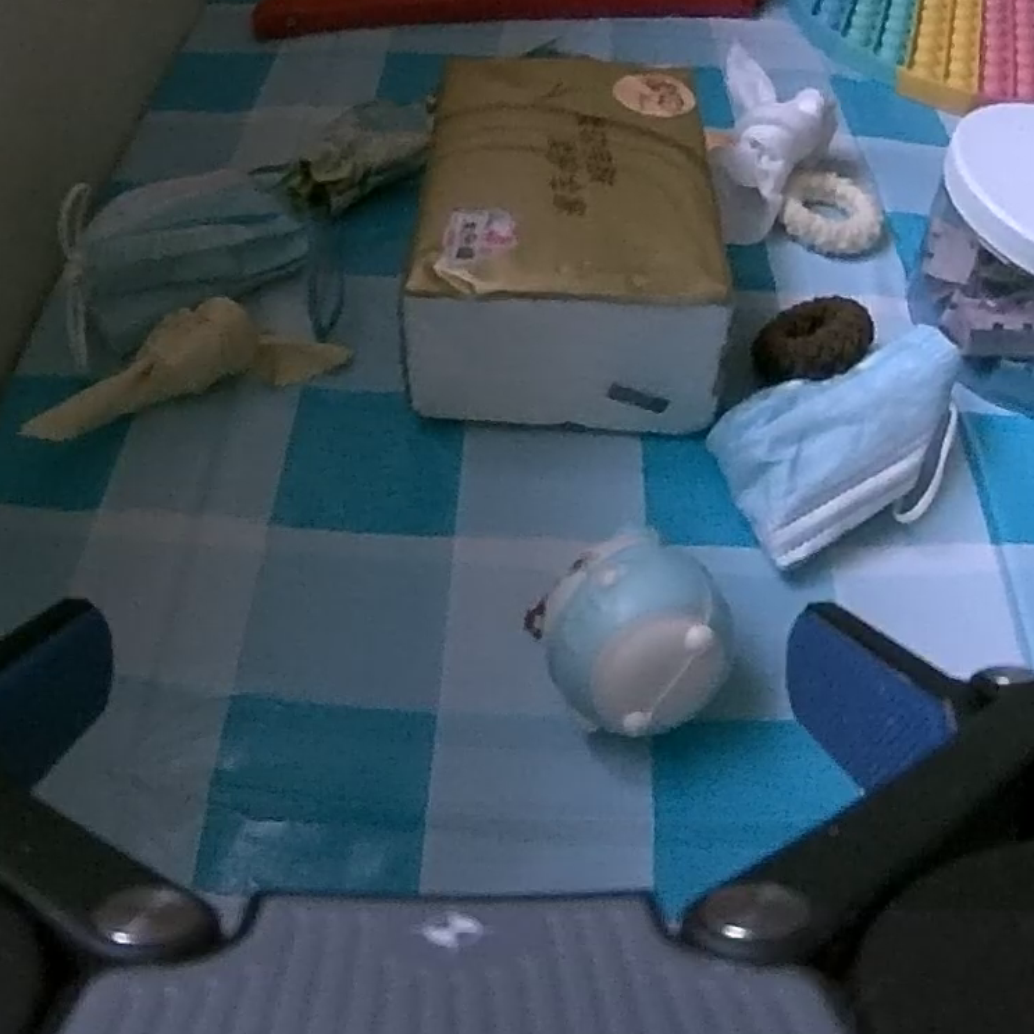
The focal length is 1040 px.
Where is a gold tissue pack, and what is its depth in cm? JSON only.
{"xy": [569, 239], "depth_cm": 29.5}
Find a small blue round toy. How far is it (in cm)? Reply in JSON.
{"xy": [638, 649], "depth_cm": 22.5}
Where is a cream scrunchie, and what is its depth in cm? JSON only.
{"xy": [833, 214], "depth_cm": 40.1}
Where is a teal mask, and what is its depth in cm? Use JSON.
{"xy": [186, 260], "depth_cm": 35.0}
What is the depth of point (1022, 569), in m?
0.279
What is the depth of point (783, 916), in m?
0.059
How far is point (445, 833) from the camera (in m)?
0.234
